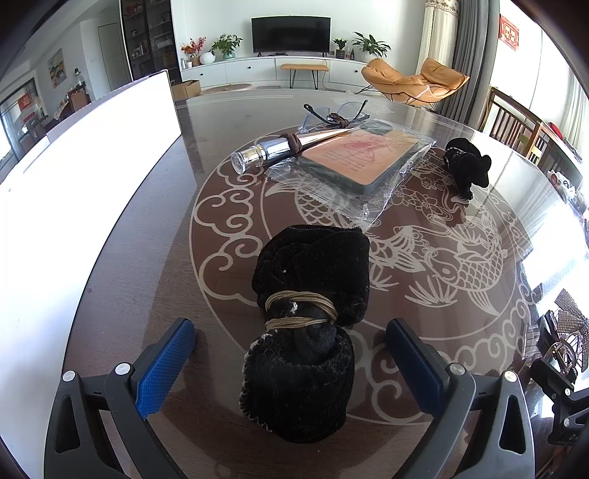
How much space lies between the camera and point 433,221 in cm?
16.5

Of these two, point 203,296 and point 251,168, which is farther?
point 251,168

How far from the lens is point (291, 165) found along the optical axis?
7.89 inches

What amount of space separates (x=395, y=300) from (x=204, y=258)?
0.13 m

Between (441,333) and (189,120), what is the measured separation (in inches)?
16.71

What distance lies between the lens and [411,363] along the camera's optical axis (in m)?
0.08

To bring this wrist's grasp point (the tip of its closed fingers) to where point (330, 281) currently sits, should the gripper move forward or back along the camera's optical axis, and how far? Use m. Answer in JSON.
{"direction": "back", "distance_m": 0.032}

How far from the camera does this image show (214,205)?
173 millimetres

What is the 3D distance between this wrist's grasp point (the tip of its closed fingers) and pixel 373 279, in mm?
54

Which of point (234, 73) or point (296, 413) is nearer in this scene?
point (296, 413)

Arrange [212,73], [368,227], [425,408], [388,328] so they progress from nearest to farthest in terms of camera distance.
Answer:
[425,408], [388,328], [368,227], [212,73]

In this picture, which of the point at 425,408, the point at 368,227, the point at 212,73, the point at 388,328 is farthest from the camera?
the point at 212,73

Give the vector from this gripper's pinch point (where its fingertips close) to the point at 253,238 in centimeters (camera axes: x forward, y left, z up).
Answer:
(2.2, 2.6, 4.4)

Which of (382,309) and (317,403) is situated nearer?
(317,403)

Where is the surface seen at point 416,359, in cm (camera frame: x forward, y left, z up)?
(7.9, -5.4, -4.6)

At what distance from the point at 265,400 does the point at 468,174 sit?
0.26 m

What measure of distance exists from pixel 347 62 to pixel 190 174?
8.760 feet

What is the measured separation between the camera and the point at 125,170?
0.17 m

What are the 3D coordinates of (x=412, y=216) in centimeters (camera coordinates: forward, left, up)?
(16.8, -10.0, 3.0)

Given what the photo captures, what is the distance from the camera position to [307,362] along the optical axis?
7.7 cm

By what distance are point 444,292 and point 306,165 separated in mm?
153

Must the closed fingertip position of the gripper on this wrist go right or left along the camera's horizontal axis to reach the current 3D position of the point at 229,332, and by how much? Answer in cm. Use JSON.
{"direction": "left", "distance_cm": 3.4}

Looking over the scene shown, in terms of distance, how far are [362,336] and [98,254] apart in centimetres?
21.8

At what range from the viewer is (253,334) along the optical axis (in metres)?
0.11

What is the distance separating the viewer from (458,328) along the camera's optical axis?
112 mm

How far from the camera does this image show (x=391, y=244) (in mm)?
150

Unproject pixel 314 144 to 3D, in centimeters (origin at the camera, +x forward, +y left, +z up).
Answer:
(20.3, -2.2, 10.5)
